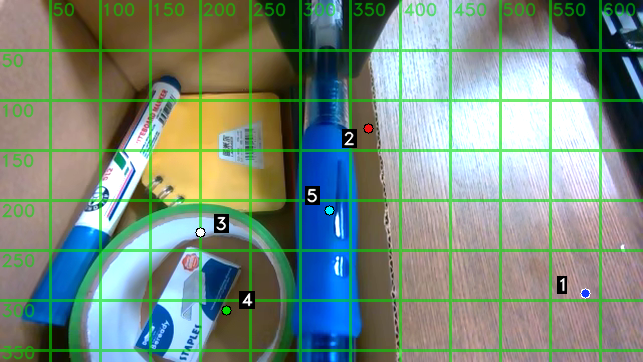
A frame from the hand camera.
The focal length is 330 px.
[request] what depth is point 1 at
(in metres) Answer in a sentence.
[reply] The distance between the lens and point 1 is 0.206 meters.
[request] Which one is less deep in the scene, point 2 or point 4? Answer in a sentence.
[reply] From the camera's viewpoint, the closer of point 2 and point 4 is point 2.
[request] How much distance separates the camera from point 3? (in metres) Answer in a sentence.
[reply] The depth of point 3 is 0.162 meters.
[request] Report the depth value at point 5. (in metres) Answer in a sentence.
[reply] Along the camera's viewing axis, point 5 is 0.069 meters out.
